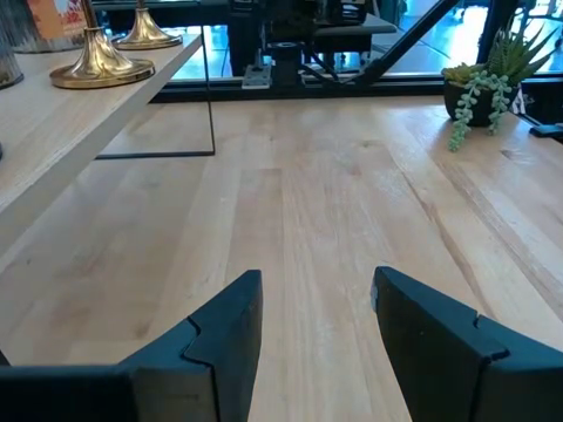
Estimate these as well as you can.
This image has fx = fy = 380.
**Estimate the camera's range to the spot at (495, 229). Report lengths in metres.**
0.353 metres from the camera.

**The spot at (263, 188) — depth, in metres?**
Looks like 0.429 metres.

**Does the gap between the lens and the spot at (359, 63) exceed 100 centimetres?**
no

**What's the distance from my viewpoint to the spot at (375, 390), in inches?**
Depth: 8.7 inches.

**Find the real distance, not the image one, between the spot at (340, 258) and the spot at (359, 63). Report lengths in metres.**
Somewhere around 0.535 metres.

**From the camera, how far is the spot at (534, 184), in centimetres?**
About 42.2 centimetres.

